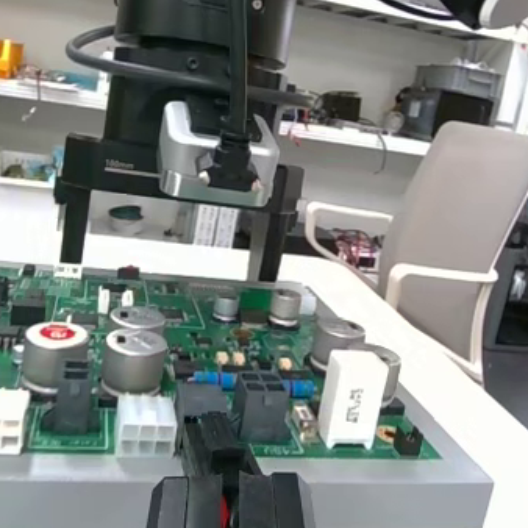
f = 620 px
Query: If you number the objects in this photo along a horizontal line so that the white block at <353, 391> gets a larger number than the white connector at <138, 425>, do you start counting from the right or left?
(1) left (2) right
Result: 1
Query: If we keep only the pixel columns to the left of the white connector at <138, 425>'s center, is the white block at <353, 391>'s center kept?
(1) yes (2) no
Result: 2
